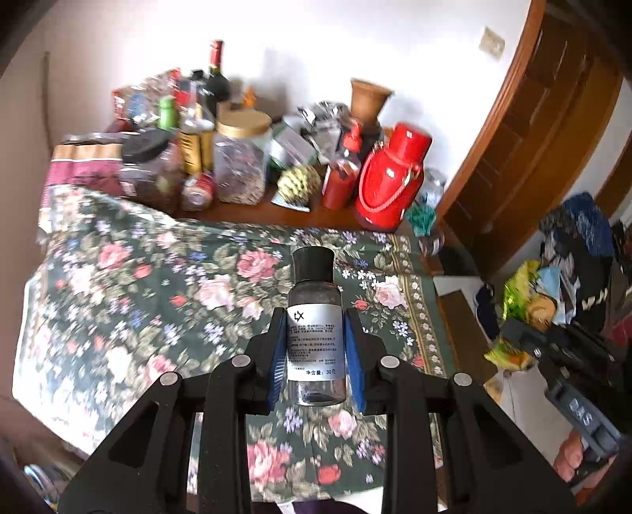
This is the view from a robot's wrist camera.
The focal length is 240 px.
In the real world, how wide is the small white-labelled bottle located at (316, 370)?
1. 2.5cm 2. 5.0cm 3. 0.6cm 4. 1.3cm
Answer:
1
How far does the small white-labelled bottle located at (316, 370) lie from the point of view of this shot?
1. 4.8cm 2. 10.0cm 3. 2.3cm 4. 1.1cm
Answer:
2
